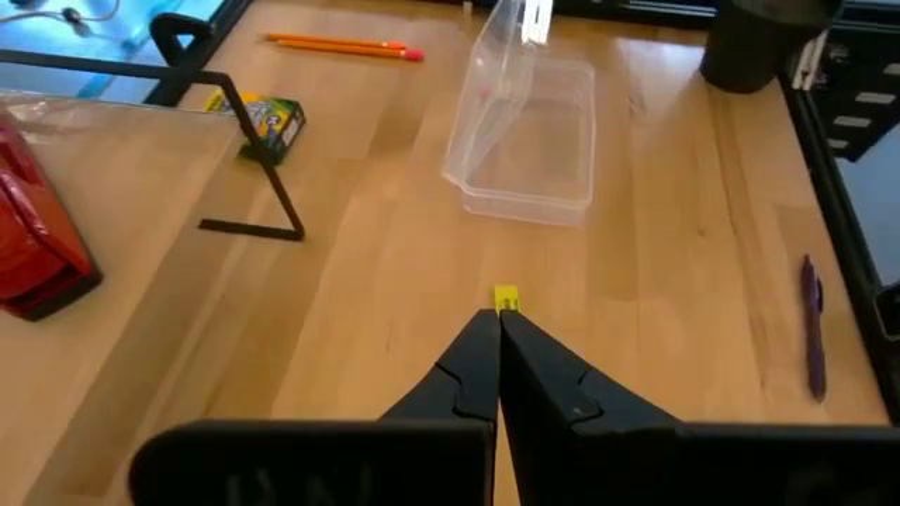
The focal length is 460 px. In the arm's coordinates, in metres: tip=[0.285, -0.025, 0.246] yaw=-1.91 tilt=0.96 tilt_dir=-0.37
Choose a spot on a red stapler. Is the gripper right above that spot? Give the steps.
Red stapler: at (48, 269)
Going straight down, the gripper lands at: (455, 493)
Offset right in the image ≈ -0.200 m
Offset up in the image ≈ 0.073 m
Image right, in the arm's axes = (cos(yaw), sin(yaw)) = (cos(-1.91), sin(-1.91)) = (-0.333, -0.943)
Image up, in the arm's axes = (-sin(yaw), cos(yaw)) = (0.943, -0.333)
Move = offset right · image right + offset up · image up = -0.200 · (-0.333, -0.943) + 0.073 · (0.943, -0.333) = (0.135, 0.164) m
Target = tip + move = (0.285, -0.025) + (0.135, 0.164) = (0.420, 0.139) m
Distance to move = √(0.135² + 0.164²) = 0.212 m
Lined up (within 0.02 m)? 0.212 ≥ 0.02, so no
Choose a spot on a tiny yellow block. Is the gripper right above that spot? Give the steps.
Tiny yellow block: at (504, 290)
Going straight down, the gripper lands at: (455, 493)
Offset right in the image ≈ 0.044 m
Offset up in the image ≈ 0.160 m
Image right, in the arm's axes = (cos(yaw), sin(yaw)) = (cos(-1.91), sin(-1.91)) = (-0.333, -0.943)
Image up, in the arm's axes = (-sin(yaw), cos(yaw)) = (0.943, -0.333)
Move = offset right · image right + offset up · image up = 0.044 · (-0.333, -0.943) + 0.160 · (0.943, -0.333) = (0.136, -0.095) m
Target = tip + move = (0.285, -0.025) + (0.136, -0.095) = (0.421, -0.120) m
Distance to move = √(0.136² + (-0.095)²) = 0.166 m
Lined up (within 0.02 m)? 0.166 ≥ 0.02, so no
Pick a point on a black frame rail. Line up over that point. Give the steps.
Black frame rail: at (186, 76)
Going straight down, the gripper lands at: (455, 493)
Offset right in the image ≈ -0.172 m
Offset up in the image ≈ 0.204 m
Image right, in the arm's axes = (cos(yaw), sin(yaw)) = (cos(-1.91), sin(-1.91)) = (-0.333, -0.943)
Image up, in the arm's axes = (-sin(yaw), cos(yaw)) = (0.943, -0.333)
Move = offset right · image right + offset up · image up = -0.172 · (-0.333, -0.943) + 0.204 · (0.943, -0.333) = (0.250, 0.094) m
Target = tip + move = (0.285, -0.025) + (0.250, 0.094) = (0.535, 0.069) m
Distance to move = √(0.250² + 0.094²) = 0.267 m
Already lined up (within 0.02 m)? 0.267 ≥ 0.02, so no
